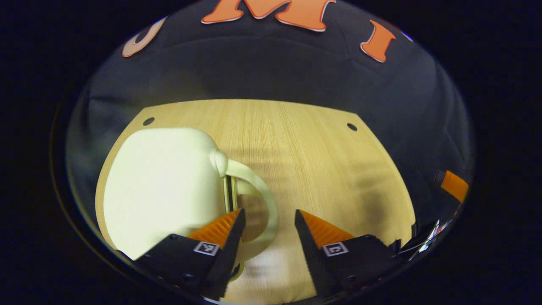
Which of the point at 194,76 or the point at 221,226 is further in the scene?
the point at 194,76

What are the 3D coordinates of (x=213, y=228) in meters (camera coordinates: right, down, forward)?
(-0.053, 0.077, 0.100)

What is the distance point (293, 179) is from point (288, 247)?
173mm

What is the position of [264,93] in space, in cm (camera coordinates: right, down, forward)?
(-2.1, -27.4, 48.1)

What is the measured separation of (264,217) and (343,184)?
0.732ft

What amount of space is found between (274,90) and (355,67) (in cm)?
36.0

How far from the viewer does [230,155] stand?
33.5 cm

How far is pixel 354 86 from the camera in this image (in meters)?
0.44

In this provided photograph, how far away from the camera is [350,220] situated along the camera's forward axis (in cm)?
24.7

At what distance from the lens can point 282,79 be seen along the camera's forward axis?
0.42 metres

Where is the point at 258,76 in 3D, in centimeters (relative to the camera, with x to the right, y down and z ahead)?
(-4.3, -31.4, 40.0)

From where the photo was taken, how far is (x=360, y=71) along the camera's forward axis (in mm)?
359

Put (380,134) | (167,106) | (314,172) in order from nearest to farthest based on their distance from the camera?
1. (314,172)
2. (167,106)
3. (380,134)

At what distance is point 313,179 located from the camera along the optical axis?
12.43 inches

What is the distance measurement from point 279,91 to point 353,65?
1.108ft

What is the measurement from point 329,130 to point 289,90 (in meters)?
0.23

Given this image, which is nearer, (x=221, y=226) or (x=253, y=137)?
(x=221, y=226)

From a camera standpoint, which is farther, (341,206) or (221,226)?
(341,206)

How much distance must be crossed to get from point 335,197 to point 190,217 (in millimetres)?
303

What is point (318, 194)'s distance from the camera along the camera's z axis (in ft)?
0.95

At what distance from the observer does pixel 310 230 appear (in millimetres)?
100

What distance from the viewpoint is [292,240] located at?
8.39 inches

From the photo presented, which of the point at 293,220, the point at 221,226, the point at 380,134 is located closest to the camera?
the point at 221,226
